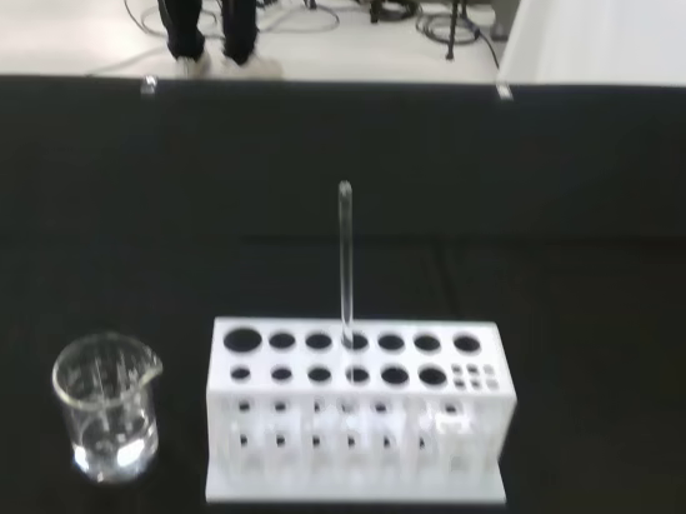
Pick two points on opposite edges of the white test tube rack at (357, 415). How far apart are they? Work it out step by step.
Real span ≈ 22.8 cm
Edge pixels: (206, 409), (514, 411)
Apparent span = √((514 − 206)² + (411 − 409)²) = 308 px
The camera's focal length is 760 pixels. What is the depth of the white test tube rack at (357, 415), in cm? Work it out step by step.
Depth = focal length × real span ÷ apparent span = 760 × 22.8 ÷ 308 = 56.3 cm
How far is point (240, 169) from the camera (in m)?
0.913
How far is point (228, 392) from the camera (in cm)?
55.4
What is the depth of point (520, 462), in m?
0.622
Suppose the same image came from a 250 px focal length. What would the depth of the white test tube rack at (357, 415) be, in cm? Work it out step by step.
Depth = focal length × real span ÷ apparent span = 250 × 22.8 ÷ 308 = 18.5 cm
